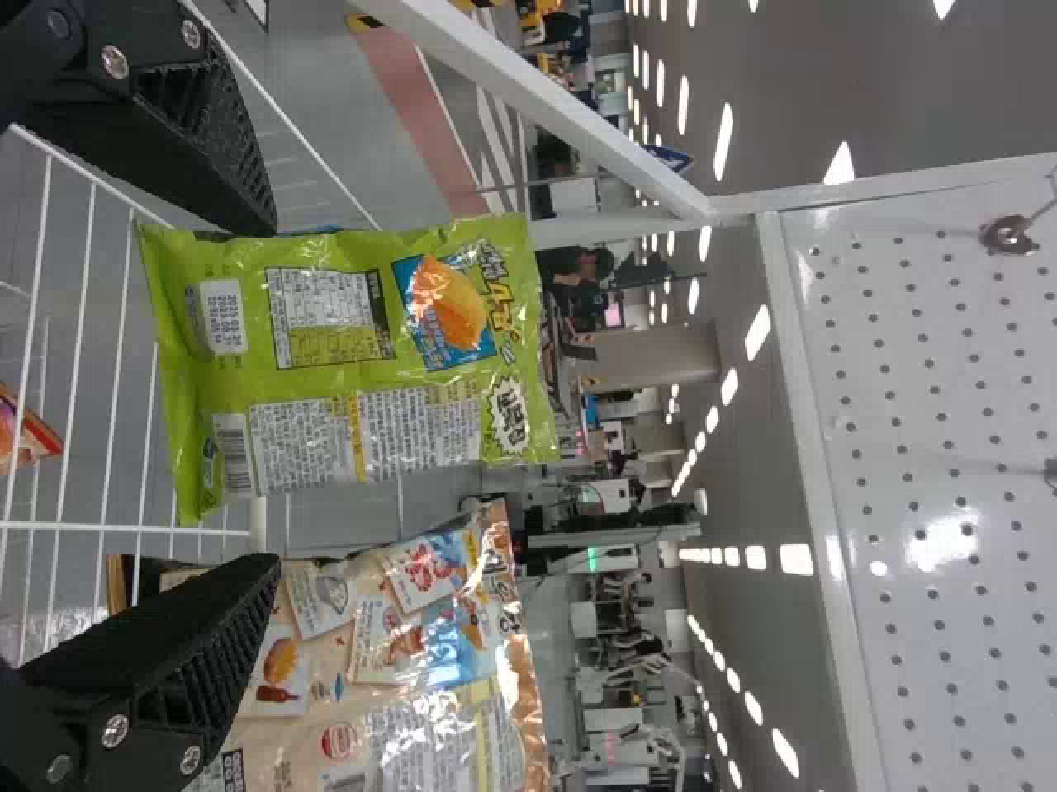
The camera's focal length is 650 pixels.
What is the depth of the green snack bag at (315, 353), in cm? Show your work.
Physical size ≈ 21.9 cm
Endpoints: (162, 376), (538, 322)
Apparent size = √((538 - 162)² + (376 - 322)²) = 380 px
Distance = focal length × physical size / apparent size = 650 × 21.9 / 380 = 37.5 cm
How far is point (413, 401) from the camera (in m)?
0.38
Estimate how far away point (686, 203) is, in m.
0.40
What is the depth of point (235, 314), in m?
0.35
